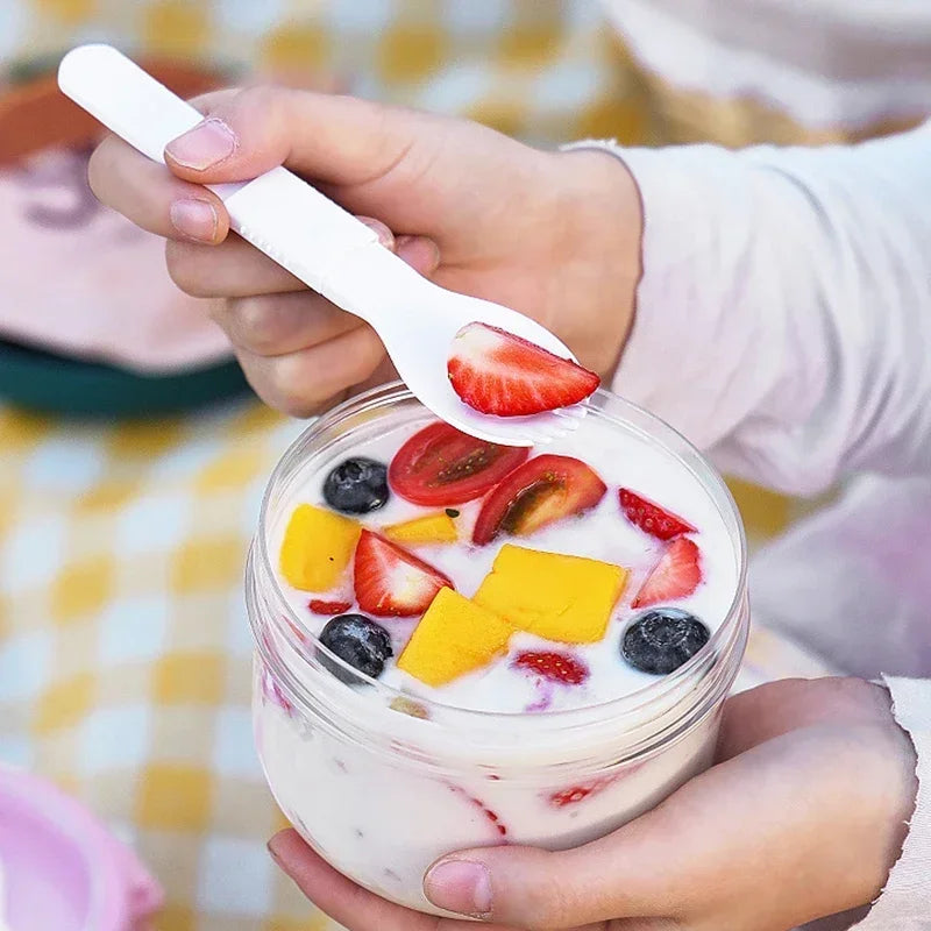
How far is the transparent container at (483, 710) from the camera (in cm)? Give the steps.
Edge pixels: (403, 386), (406, 907)
True size ≈ 10.2 cm
Apparent size = √((406 − 403)² + (907 − 386)²) = 521 px
Focal length ≈ 2530 px
Depth = focal length × true size / apparent size = 2530 × 10.2 / 521 = 49.5 cm
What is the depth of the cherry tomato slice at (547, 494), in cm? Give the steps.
Edge pixels: (472, 537), (605, 484)
True size ≈ 3.0 cm
Apparent size = √((605 − 472)² + (537 − 484)²) = 143 px
Depth = focal length × true size / apparent size = 2530 × 3.0 / 143 = 53.1 cm
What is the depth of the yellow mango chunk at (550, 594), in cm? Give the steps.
Edge pixels: (483, 580), (613, 613)
True size ≈ 2.7 cm
Apparent size = √((613 − 483)² + (613 − 580)²) = 134 px
Depth = focal length × true size / apparent size = 2530 × 2.7 / 134 = 51.0 cm
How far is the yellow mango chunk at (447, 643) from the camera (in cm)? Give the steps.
Edge pixels: (481, 606), (430, 686)
True size ≈ 1.8 cm
Apparent size = √((481 − 430)² + (686 − 606)²) = 95 px
Depth = focal length × true size / apparent size = 2530 × 1.8 / 95 = 47.9 cm
